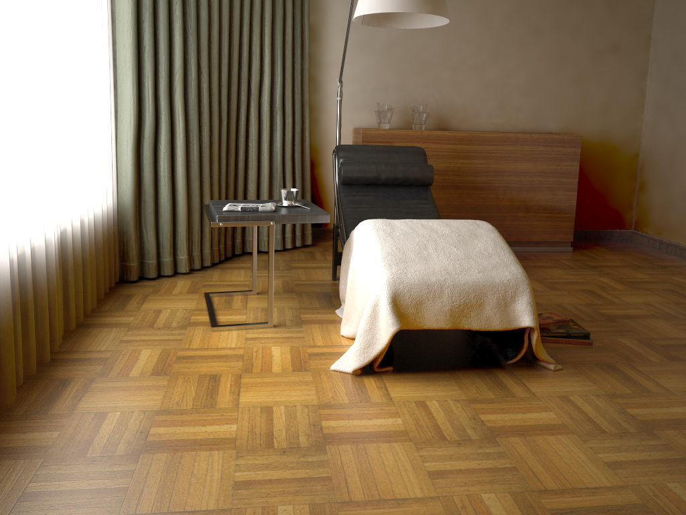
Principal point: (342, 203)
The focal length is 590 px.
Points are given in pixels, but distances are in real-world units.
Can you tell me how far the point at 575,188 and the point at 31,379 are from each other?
379 cm

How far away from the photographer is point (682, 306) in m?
3.23

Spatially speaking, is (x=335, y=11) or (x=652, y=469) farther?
(x=335, y=11)

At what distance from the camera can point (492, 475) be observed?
161 cm

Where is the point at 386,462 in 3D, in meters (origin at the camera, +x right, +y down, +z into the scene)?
(0.12, 0.72, 1.66)

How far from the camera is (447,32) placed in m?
4.63

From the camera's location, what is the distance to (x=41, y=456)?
1.64 metres

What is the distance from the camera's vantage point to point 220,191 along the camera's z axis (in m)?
3.81

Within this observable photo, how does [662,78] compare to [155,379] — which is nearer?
[155,379]

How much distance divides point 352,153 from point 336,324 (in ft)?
4.04

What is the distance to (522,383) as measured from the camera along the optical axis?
2.19 metres

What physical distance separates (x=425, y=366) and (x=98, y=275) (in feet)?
5.40

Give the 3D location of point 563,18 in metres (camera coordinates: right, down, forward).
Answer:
(1.76, -1.49, 4.74)

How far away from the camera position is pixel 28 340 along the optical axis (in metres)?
2.03

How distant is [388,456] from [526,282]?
0.93 meters

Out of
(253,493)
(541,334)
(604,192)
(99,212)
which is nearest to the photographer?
(253,493)

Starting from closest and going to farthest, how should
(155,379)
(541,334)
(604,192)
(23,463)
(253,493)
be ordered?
(253,493) < (23,463) < (155,379) < (541,334) < (604,192)

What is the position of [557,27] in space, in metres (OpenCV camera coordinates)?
(1.71, -1.41, 4.74)

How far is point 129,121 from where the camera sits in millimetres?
3213

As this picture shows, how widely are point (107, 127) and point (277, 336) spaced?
1.40 meters

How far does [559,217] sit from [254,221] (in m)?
2.77

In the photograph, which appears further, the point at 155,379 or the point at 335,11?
the point at 335,11

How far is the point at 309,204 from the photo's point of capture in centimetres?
302
